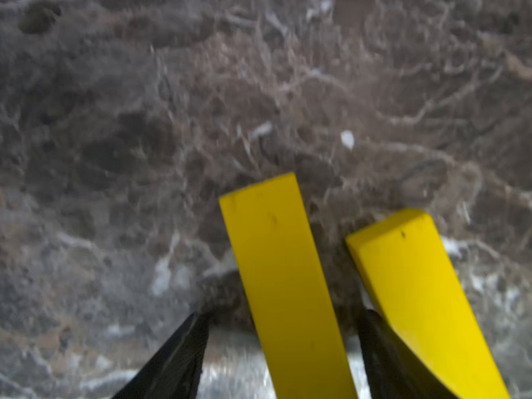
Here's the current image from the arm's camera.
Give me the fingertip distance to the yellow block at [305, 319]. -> roughly 21 mm
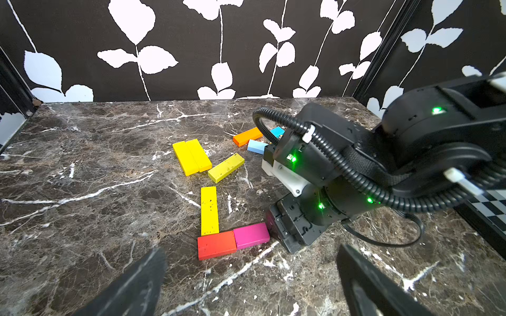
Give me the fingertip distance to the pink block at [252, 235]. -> roughly 224 mm
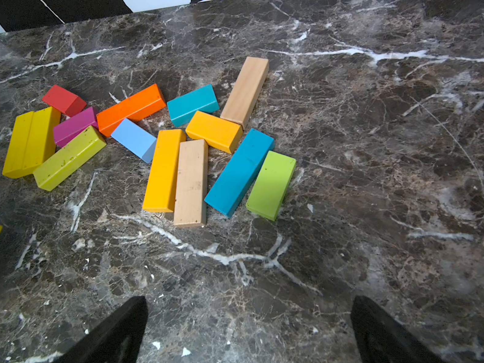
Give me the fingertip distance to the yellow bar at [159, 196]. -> roughly 159 mm
